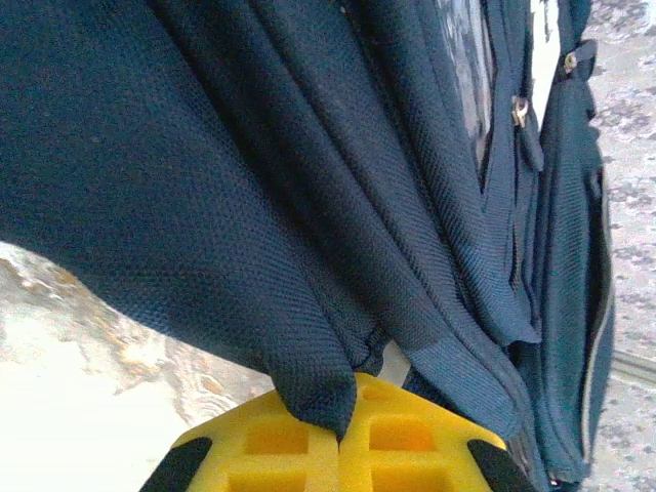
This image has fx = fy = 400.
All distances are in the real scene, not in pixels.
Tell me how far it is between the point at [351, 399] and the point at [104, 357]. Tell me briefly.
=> roughly 12.7 cm
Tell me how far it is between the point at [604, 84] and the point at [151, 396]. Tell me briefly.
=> roughly 50.1 cm
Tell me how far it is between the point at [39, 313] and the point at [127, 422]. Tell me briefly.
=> roughly 6.1 cm
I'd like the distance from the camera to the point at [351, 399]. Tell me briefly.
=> 7.4 cm or so.
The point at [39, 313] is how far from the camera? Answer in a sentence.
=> The camera is 14.2 cm from the point at [39, 313].
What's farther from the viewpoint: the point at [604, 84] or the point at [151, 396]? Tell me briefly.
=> The point at [604, 84], by depth.
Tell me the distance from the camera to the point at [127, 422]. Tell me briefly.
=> Looks like 17.0 cm.
